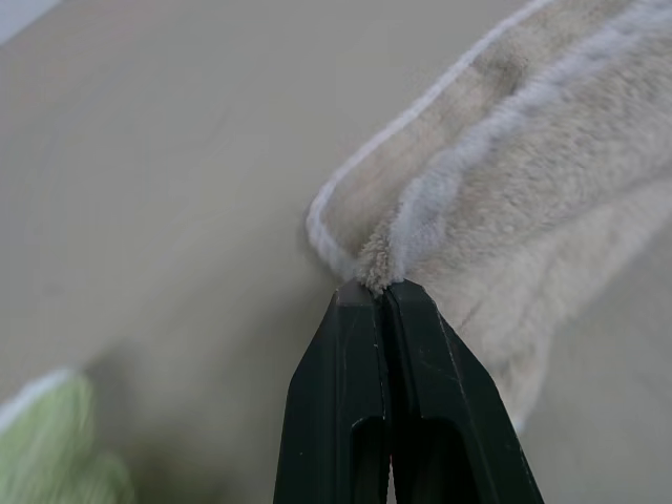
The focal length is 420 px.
Give me the range from the camera to pixel (x=411, y=79). (Unit: inches) Leave out the unit.
Answer: 8.7
which is nearer, pixel (x=342, y=289) or pixel (x=387, y=460)
Answer: pixel (x=387, y=460)
Would pixel (x=593, y=299) be farther from the viewpoint than pixel (x=352, y=301)?
Answer: Yes
What's the spatial distance between pixel (x=387, y=460) and pixel (x=411, y=79)? (Unit: inches) Leave out the unit.
Answer: 8.1
Distance of pixel (x=372, y=411) relative to pixel (x=368, y=379)? (Unit: inches) Leave out the unit.
Answer: 0.2
How far away from the viewer does pixel (x=372, y=411) sit? (Unit: inches) Leave out the unit.
Answer: 2.3
